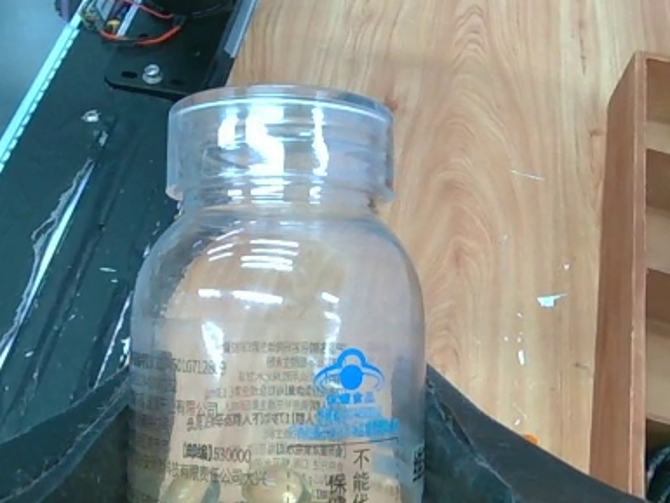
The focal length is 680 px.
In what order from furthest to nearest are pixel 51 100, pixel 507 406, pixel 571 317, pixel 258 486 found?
1. pixel 51 100
2. pixel 571 317
3. pixel 507 406
4. pixel 258 486

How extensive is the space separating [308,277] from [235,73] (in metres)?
0.414

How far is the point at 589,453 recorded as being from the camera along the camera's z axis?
0.345 metres

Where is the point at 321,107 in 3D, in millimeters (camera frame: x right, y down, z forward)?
(-2, -20, 98)

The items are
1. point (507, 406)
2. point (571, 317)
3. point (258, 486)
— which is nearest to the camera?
point (258, 486)

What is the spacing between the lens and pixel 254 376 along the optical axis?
0.092 meters

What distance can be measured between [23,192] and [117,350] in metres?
0.127

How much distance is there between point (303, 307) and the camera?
0.093m

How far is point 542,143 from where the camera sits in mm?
463

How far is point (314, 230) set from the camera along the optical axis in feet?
0.316

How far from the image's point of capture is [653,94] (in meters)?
0.463

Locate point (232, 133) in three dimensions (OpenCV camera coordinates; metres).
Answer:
(-0.015, -0.017, 0.097)

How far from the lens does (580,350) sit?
1.239 feet

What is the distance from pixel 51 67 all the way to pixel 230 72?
0.409 ft

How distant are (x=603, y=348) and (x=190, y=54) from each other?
33.1 cm

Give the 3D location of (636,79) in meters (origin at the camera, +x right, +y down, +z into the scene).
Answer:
(0.187, -0.107, 0.432)

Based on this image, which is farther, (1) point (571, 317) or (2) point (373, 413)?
(1) point (571, 317)

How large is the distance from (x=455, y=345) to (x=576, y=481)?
0.969ft

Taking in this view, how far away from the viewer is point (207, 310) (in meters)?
0.095

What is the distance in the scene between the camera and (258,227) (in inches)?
3.81

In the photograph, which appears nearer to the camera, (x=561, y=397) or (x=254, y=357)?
(x=254, y=357)

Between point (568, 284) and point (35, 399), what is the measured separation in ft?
0.995

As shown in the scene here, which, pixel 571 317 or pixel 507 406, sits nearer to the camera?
pixel 507 406
